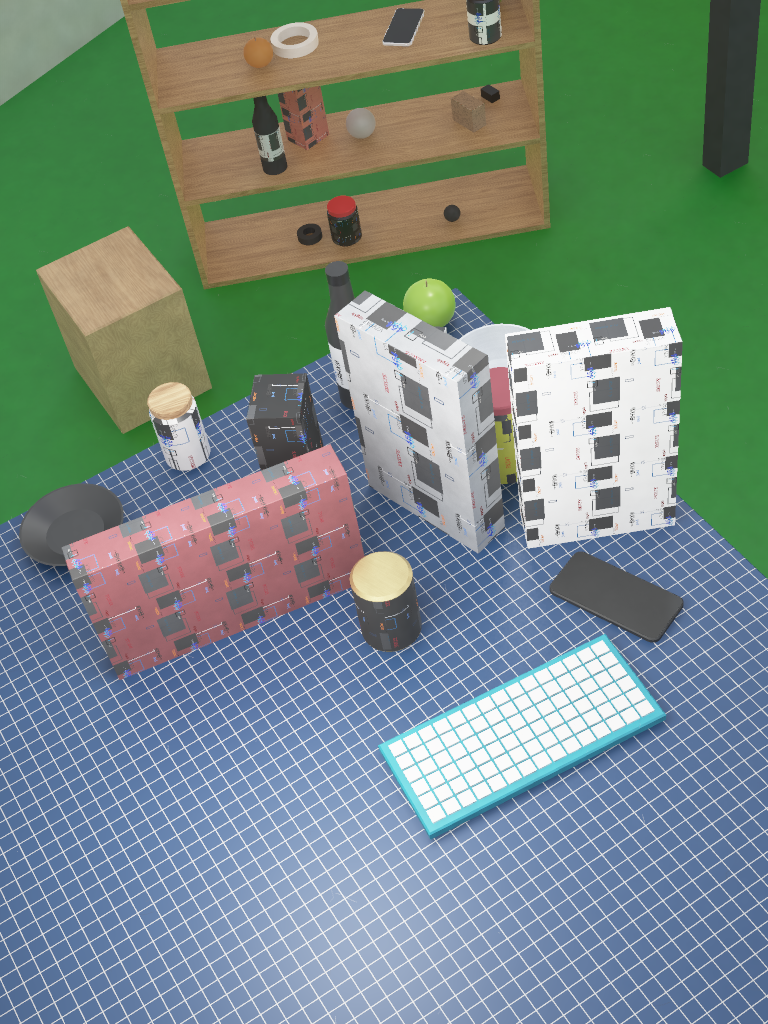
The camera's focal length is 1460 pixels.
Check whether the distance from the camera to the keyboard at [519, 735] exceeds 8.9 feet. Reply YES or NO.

NO.

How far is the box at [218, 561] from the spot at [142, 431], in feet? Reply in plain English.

Estimated: 5.8 feet.

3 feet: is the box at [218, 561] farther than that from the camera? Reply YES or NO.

YES.

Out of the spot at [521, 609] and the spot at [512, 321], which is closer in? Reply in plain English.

It's the spot at [521, 609].

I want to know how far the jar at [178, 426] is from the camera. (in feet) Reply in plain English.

Approximately 6.3 feet.

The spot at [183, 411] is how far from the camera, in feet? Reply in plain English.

6.3 feet or so.

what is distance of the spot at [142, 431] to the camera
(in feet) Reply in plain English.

Roughly 11.1 feet from the viewpoint.

